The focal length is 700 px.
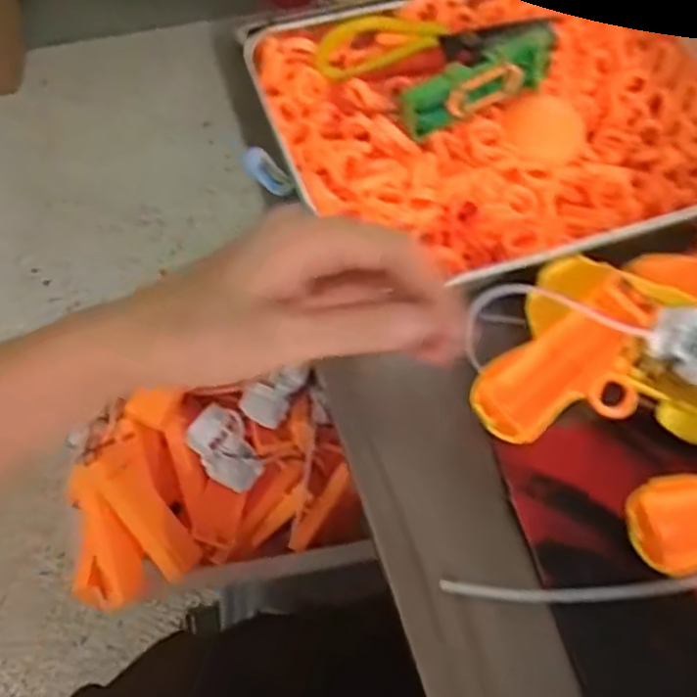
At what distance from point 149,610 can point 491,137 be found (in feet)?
2.819

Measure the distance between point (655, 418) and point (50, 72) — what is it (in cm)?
176.2

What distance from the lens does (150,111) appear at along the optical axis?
1.624 m

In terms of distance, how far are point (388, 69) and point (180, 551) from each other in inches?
15.08

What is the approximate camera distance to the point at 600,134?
0.499 m

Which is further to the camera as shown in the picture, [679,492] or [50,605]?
[50,605]

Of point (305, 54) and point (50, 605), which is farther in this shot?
point (50, 605)

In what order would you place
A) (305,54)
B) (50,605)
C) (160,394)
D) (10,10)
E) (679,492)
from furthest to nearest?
(10,10) → (50,605) → (160,394) → (305,54) → (679,492)

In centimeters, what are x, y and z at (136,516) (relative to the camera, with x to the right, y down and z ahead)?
(-15.8, 12.5, 51.9)

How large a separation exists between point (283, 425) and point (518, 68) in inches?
12.56

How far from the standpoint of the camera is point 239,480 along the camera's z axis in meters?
0.558

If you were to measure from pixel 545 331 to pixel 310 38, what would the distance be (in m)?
0.273

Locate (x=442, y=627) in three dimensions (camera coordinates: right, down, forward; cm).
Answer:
(4.6, 13.5, 33.8)

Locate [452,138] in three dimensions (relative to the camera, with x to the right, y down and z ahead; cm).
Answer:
(6.8, -13.6, 45.2)

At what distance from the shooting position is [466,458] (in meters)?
0.374

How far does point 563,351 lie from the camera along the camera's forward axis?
1.275 feet

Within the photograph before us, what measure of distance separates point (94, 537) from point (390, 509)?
26.8 cm

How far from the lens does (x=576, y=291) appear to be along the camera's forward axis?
40.3cm

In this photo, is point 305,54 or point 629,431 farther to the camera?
point 305,54

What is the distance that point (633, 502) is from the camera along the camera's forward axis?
0.350 metres

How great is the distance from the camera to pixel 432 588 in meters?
0.345

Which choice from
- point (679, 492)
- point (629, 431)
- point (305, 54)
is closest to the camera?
point (679, 492)

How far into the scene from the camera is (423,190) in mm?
426
